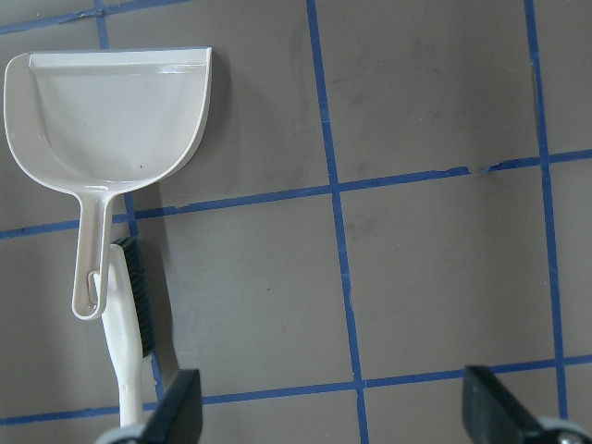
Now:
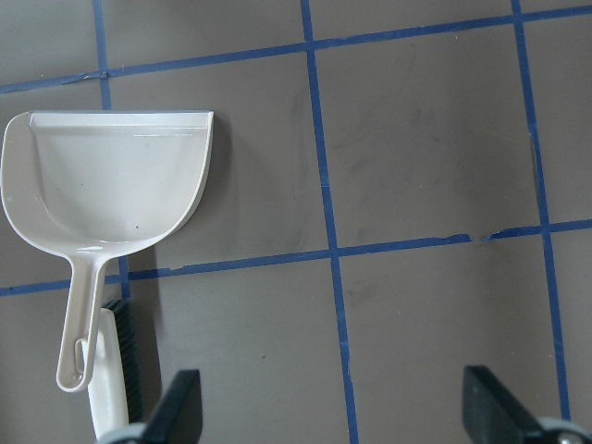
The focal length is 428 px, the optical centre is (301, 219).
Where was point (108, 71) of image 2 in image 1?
[104, 9]
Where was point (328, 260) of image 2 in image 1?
[329, 195]
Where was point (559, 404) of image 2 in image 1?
[552, 329]
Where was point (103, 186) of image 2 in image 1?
[105, 126]
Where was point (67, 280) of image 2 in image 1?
[76, 220]
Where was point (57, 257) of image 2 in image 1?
[65, 195]
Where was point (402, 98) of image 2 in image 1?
[403, 29]
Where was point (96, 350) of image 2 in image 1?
[108, 282]
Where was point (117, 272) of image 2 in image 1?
[124, 211]
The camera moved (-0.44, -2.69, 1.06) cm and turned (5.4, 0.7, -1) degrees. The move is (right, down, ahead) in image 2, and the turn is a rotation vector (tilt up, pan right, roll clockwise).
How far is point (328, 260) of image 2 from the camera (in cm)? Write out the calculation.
Match in image 1: (329, 195)
Lens distortion: small
Without the rotation = (329, 195) rotated by (-5.4, -0.7, 1) degrees = (324, 236)
Parallax in y = 236 − 260 = -24 px
Pixels from centre = 236 − 219 = 17 px
Depth = (focal length × move down − pixels from centre × move ahead) ÷ parallax = (428 × (-2.69) − 17 × 1.06) ÷ (-24) = (-1151.32 − 18.02) ÷ (-24) = -1169.34 ÷ (-24) = 48.7 cm
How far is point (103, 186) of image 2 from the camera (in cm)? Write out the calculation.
Match in image 1: (105, 126)
Lens distortion: small
Without the rotation = (105, 126) rotated by (-5.4, -0.7, 1) degrees = (103, 164)
Parallax in y = 164 − 186 = -22 px
Pixels from centre = 164 − 219 = -55 px
Depth = (focal length × move down − pixels from centre × move ahead) ÷ parallax = (428 × (-2.69) − (-55) × 1.06) ÷ (-22) = (-1151.32 − (-58.3)) ÷ (-22) = -1093.02 ÷ (-22) = 49.7 cm
